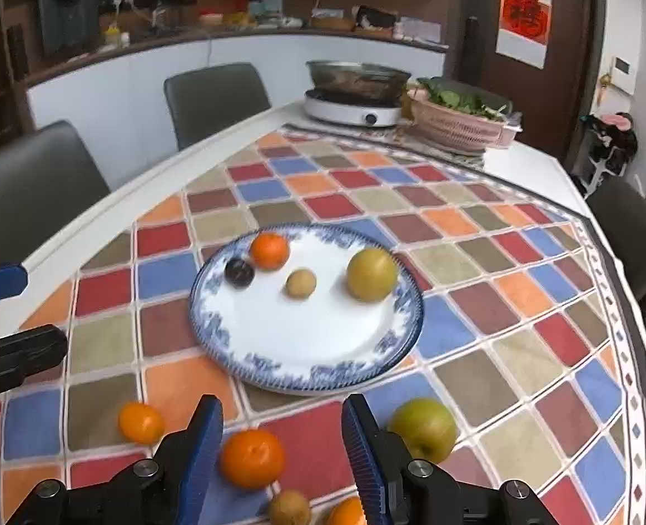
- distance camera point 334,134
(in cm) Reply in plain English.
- Its depth is about 74.0 cm.
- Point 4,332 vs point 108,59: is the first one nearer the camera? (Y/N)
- Y
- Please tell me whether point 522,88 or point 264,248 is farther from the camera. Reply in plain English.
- It's point 522,88.
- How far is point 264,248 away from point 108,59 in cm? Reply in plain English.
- It's about 99.0 cm.
